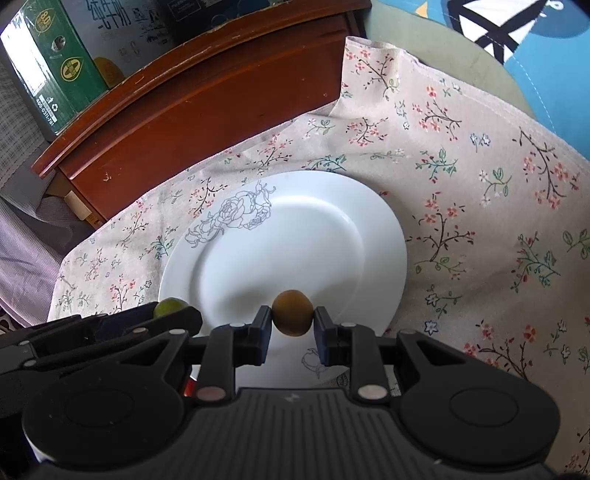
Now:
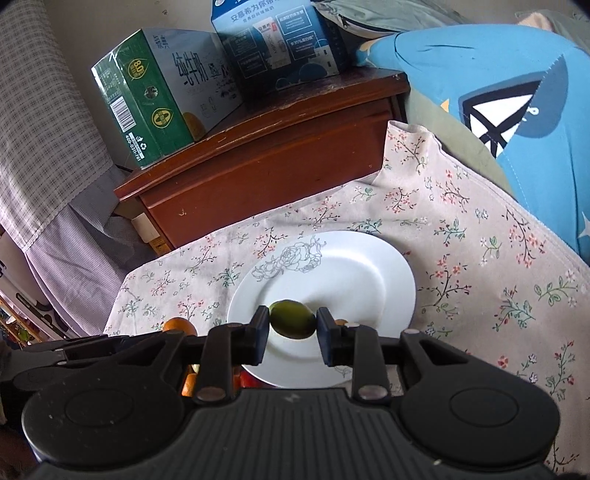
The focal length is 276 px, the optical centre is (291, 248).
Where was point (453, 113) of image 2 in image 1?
[434, 18]
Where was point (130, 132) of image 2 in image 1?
[40, 94]
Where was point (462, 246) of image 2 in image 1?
[455, 182]
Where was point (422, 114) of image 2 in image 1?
[388, 29]
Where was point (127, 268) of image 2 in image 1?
[65, 253]
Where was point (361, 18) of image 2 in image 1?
out of view
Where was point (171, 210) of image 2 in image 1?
[94, 177]
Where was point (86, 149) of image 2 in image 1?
[12, 130]
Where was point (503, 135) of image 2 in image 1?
[513, 35]
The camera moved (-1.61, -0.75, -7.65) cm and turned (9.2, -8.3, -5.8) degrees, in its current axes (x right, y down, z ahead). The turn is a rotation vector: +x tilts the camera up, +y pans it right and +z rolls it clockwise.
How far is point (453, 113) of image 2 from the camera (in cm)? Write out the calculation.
Same point in image 1: (434, 18)
Lens distortion: too large to triangulate
Estimated depth ≈ 21.7 cm
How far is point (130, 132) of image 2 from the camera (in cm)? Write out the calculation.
Same point in image 1: (40, 94)
Lens distortion: too large to triangulate
Estimated depth ≈ 33.2 cm
